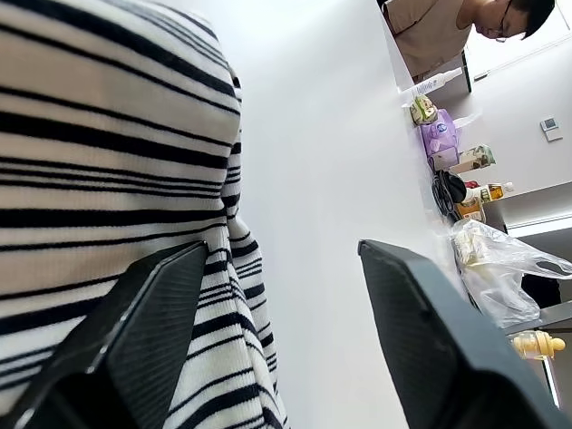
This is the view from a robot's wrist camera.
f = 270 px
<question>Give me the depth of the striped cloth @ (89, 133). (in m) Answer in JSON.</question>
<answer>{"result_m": 0.075}</answer>
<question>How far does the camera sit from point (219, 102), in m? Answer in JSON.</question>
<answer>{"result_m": 0.094}</answer>
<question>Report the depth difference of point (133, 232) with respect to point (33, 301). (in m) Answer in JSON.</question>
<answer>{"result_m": 0.021}</answer>
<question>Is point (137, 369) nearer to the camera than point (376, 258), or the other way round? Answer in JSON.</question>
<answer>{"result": "point (137, 369)"}</answer>
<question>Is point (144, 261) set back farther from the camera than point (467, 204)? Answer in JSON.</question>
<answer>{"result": false}</answer>
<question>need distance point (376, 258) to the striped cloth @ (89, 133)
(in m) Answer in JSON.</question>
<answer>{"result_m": 0.088}</answer>
